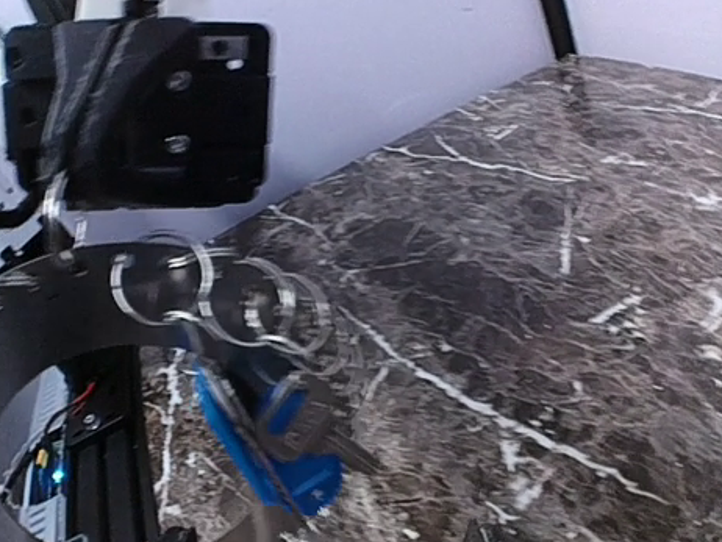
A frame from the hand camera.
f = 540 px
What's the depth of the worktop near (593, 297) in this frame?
33.0 cm
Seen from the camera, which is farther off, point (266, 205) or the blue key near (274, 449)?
point (266, 205)
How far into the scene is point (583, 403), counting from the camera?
26.9 cm
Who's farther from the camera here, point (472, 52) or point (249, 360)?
point (472, 52)
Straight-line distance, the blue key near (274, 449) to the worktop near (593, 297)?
26.7 cm
